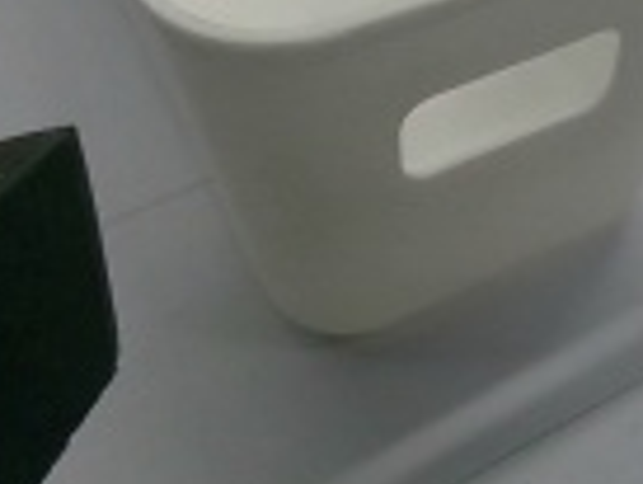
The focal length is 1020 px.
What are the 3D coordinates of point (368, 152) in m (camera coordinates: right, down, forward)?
(0.008, -0.014, 0.161)

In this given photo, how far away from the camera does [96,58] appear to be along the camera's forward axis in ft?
0.896

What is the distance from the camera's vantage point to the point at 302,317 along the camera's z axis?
209 millimetres

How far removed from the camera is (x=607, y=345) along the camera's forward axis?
208 millimetres

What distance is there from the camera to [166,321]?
8.92 inches

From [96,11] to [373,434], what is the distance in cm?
14.2

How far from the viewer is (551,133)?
178mm

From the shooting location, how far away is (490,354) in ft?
0.690

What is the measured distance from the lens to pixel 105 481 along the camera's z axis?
208mm

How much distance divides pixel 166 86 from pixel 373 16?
135 millimetres

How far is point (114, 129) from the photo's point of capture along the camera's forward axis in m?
0.259

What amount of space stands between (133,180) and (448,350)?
8.5 centimetres

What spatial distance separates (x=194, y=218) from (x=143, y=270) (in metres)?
0.016

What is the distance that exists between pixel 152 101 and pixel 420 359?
0.098 meters

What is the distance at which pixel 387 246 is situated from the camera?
0.188 metres

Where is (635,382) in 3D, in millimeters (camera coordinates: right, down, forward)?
(64, 29, 202)

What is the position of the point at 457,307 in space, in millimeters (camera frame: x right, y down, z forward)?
(30, 14, 218)
